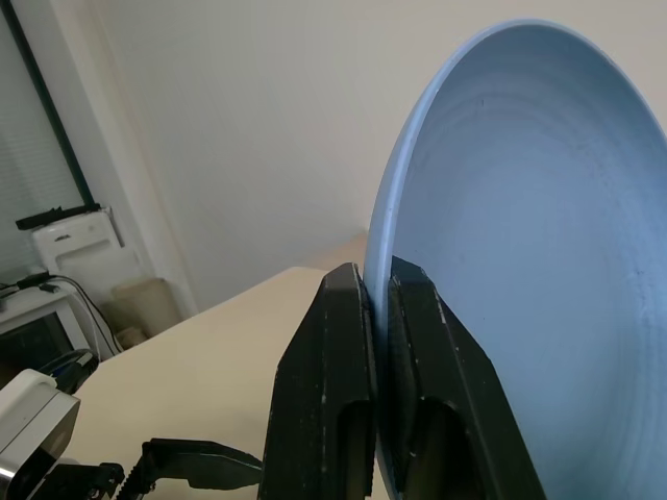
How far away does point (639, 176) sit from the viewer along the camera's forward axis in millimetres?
177

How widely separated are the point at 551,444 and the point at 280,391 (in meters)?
0.13

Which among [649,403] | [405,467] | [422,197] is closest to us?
[405,467]

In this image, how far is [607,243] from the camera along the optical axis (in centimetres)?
17.5

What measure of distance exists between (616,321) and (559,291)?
0.04 m

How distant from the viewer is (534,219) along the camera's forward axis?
0.15 metres

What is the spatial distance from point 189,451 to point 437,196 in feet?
0.63

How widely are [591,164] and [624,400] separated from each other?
97 mm

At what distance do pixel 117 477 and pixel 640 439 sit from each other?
23.6cm

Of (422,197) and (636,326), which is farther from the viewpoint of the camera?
(636,326)

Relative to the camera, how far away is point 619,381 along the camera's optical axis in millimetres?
167

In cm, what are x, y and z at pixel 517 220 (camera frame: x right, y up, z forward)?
(6.8, 1.0, 14.7)

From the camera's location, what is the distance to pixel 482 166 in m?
0.14

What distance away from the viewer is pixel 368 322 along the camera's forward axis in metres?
0.07

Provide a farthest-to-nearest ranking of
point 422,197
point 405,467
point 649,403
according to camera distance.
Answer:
point 649,403 > point 422,197 > point 405,467

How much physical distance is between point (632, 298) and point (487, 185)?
97 mm

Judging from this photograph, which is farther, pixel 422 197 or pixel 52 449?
pixel 52 449

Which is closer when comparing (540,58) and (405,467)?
(405,467)

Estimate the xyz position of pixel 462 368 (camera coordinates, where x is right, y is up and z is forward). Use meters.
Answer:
(0.021, -0.019, 0.064)

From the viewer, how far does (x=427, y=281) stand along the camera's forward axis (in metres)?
0.08

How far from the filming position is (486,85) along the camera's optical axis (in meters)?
0.13

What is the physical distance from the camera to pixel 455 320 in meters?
0.07

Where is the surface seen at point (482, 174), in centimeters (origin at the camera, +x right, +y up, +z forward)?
(5.1, 2.5, 13.8)
